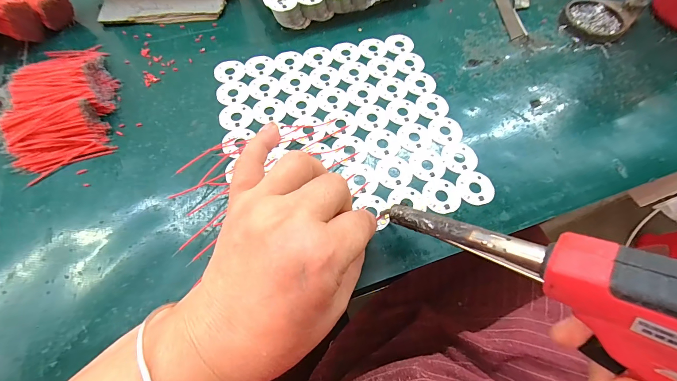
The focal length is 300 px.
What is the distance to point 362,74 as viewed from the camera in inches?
12.24

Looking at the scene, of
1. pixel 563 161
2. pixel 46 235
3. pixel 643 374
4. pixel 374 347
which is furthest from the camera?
pixel 374 347

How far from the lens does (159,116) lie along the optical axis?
282 mm

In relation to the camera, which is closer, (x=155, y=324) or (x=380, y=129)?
(x=155, y=324)

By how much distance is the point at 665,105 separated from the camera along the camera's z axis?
30.4cm

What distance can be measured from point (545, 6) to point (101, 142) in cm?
51.3

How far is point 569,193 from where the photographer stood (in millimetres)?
254

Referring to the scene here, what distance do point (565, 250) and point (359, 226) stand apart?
99 millimetres

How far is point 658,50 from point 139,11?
1.939 feet

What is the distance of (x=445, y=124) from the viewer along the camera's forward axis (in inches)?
11.16

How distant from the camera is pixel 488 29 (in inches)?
13.77

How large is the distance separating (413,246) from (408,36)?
24.5 centimetres

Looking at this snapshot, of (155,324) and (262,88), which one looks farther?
(262,88)

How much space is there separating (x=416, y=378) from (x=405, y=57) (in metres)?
0.310

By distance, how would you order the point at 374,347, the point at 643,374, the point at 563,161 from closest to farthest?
1. the point at 643,374
2. the point at 563,161
3. the point at 374,347

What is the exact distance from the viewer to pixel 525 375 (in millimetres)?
276

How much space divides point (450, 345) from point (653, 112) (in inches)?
11.97

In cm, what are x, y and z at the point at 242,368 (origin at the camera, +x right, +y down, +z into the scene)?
(-4.8, 9.0, 15.2)

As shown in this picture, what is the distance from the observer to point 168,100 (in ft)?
0.954

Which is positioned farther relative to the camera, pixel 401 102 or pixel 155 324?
pixel 401 102

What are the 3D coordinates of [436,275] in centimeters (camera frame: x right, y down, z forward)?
(11.7, 10.2, 36.2)

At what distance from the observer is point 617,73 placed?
1.059 ft

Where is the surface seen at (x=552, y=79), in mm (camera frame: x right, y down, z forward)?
(224, -116, 315)
